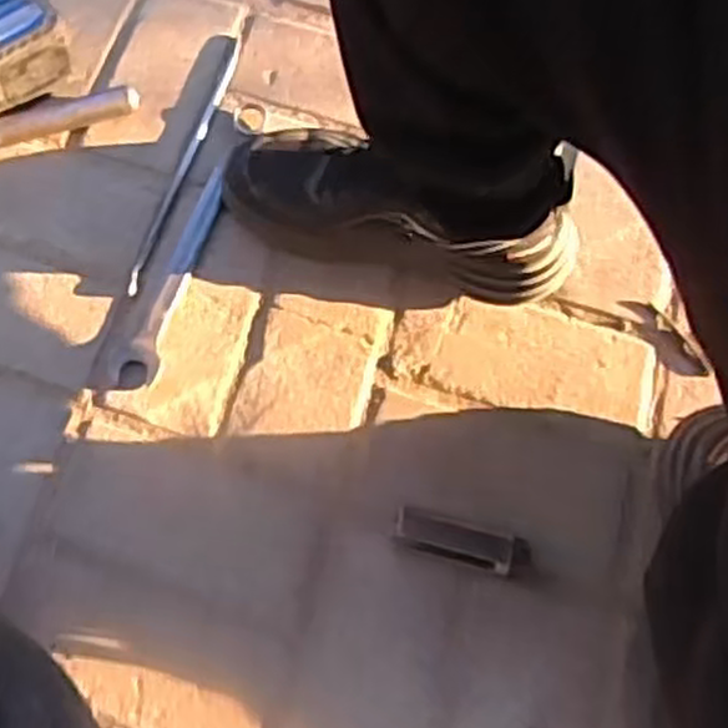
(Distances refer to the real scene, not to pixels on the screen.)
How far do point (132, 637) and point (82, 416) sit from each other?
15.8 cm

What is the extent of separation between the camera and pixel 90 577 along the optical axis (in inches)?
25.70

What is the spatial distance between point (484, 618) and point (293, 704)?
0.141m

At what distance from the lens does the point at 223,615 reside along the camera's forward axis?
665mm

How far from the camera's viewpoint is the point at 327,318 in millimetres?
734

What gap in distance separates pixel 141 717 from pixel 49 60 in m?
0.500

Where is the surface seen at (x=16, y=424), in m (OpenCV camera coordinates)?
(-0.258, 0.045, 0.669)

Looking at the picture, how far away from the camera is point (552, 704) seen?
677 mm

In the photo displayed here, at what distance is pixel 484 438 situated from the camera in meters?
0.725

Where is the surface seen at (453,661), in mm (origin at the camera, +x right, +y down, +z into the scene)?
(53, 193, 672)

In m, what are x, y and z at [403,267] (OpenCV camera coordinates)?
(0.027, -0.077, 0.735)

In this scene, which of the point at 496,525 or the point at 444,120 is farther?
the point at 496,525

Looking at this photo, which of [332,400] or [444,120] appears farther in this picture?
[332,400]

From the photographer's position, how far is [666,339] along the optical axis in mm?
773

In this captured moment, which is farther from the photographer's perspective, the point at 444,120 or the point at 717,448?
the point at 717,448

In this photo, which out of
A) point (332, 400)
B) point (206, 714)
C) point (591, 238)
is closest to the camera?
point (206, 714)

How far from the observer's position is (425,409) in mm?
724

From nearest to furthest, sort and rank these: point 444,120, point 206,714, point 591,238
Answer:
point 444,120 → point 206,714 → point 591,238

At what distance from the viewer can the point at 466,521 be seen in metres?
0.696

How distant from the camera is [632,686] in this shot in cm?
68.7

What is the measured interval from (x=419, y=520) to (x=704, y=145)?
320mm

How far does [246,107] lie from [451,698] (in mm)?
472

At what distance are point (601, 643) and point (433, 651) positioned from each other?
0.112 meters
